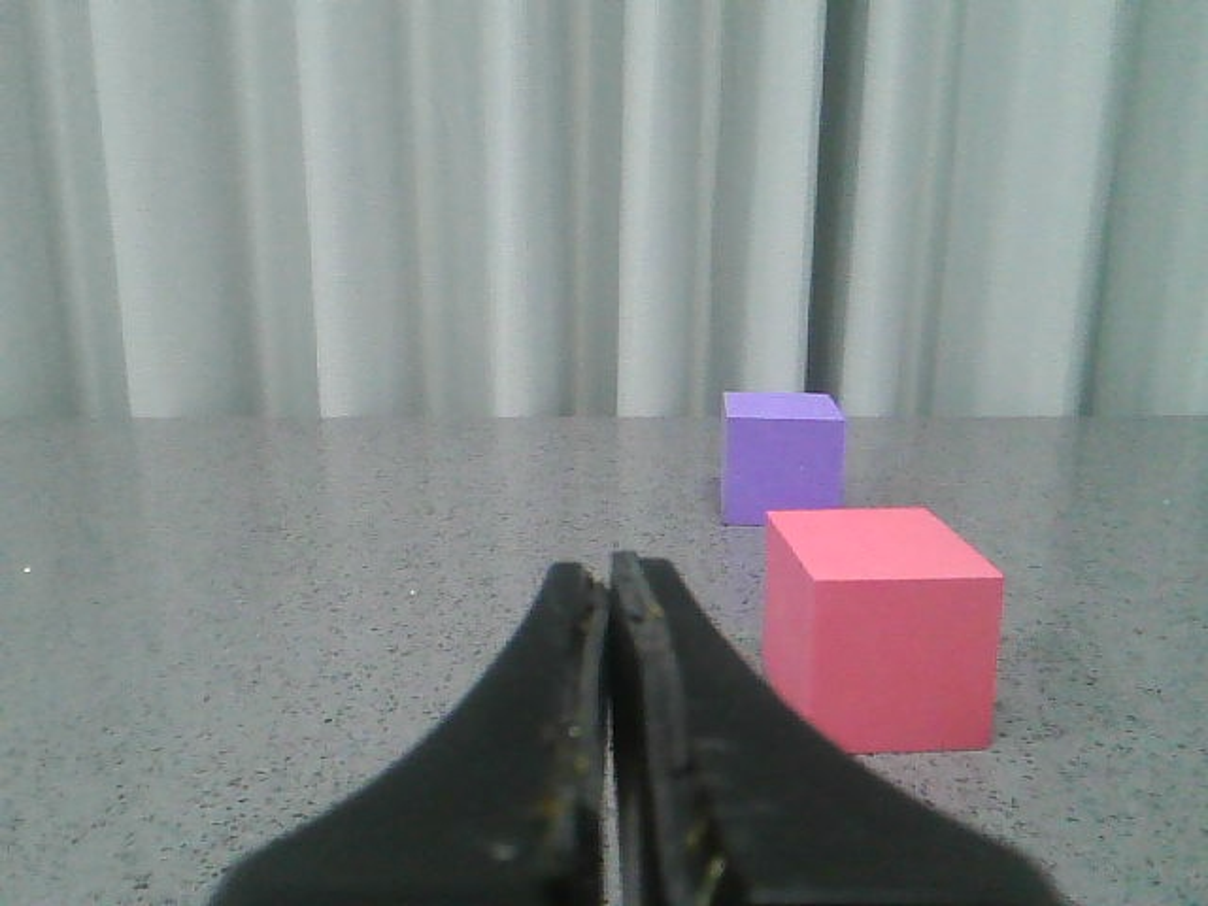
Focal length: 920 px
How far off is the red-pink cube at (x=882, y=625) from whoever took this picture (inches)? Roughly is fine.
11 in

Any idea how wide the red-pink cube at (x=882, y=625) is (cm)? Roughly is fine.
8 cm

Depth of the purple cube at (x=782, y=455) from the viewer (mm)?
481 mm

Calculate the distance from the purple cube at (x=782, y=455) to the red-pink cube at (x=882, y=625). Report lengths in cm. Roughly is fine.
20 cm

